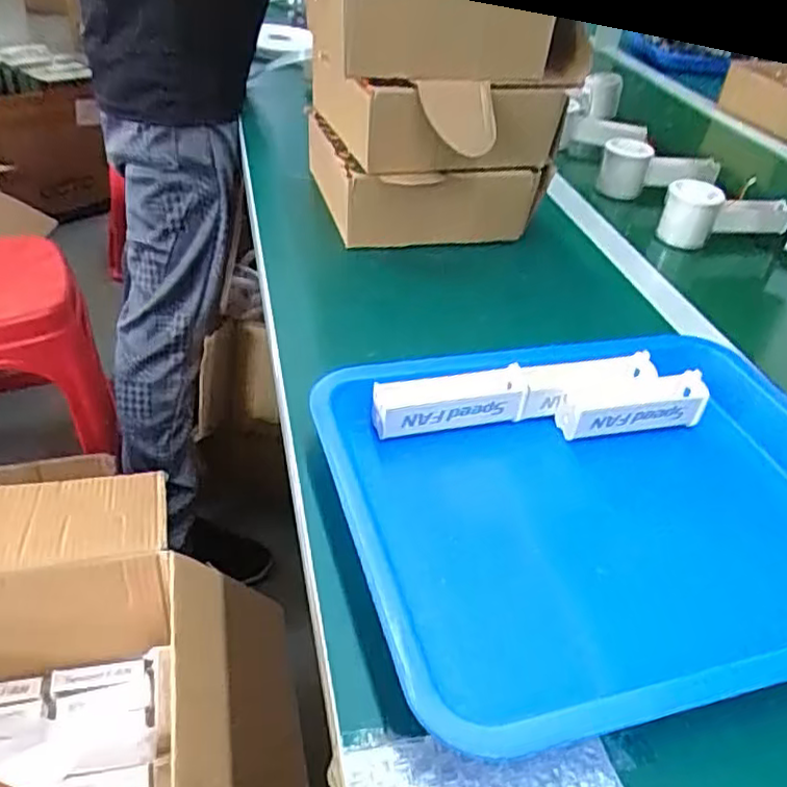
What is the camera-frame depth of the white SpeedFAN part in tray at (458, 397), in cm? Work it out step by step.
Opposite edges: (371, 411), (527, 391)
Real size across the view ≈ 10.6 cm
Size in pixels = √((527 − 371)² + (411 − 391)²) = 157 px
Focal length ≈ 700 px
Depth = focal length × real size ÷ size in pixels = 700 × 10.6 ÷ 157 = 47.3 cm
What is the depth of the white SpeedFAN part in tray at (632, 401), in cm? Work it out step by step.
Opposite edges: (554, 414), (709, 396)
Real size across the view ≈ 11.0 cm
Size in pixels = √((709 − 554)² + (414 − 396)²) = 156 px
Depth = focal length × real size ÷ size in pixels = 700 × 11.0 ÷ 156 = 49.4 cm
